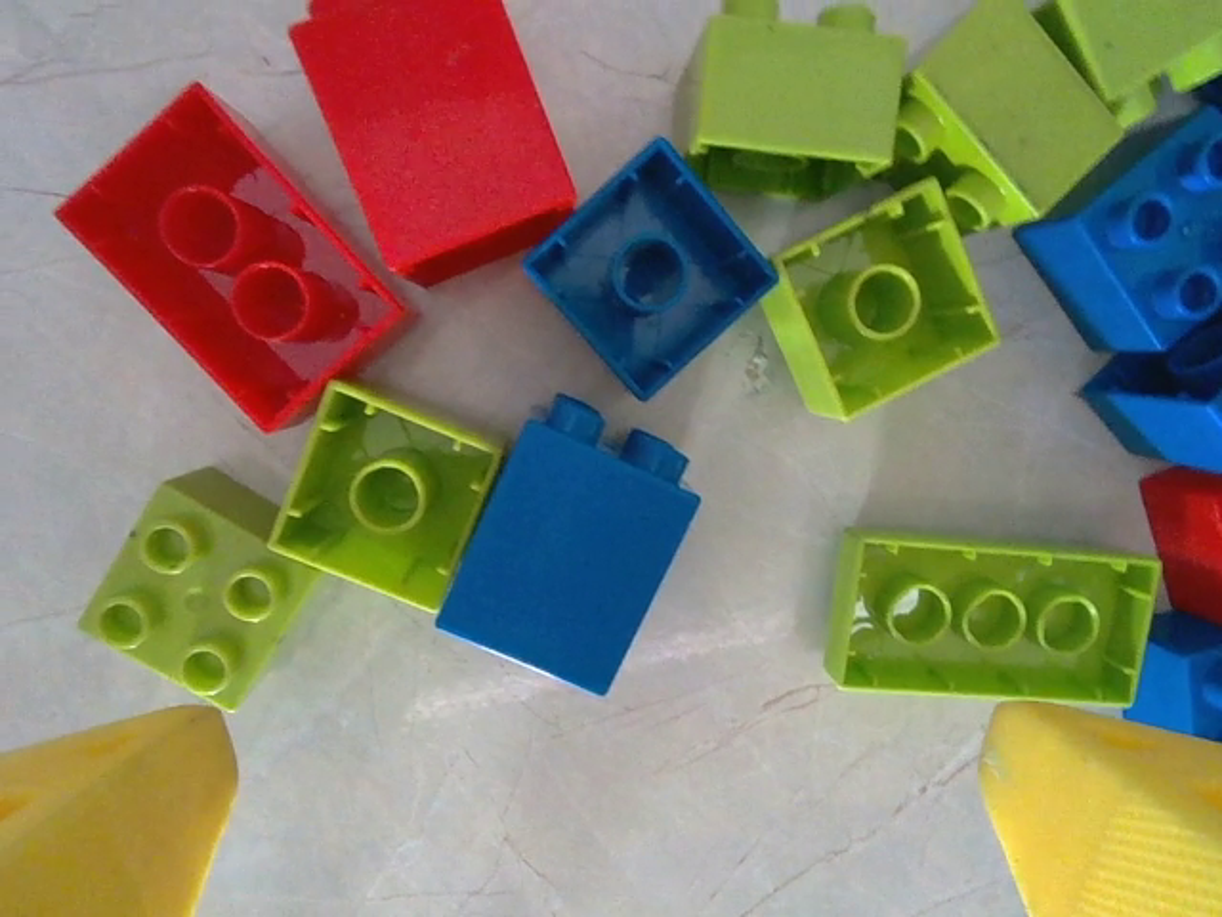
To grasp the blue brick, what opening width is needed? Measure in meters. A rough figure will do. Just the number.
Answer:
0.03
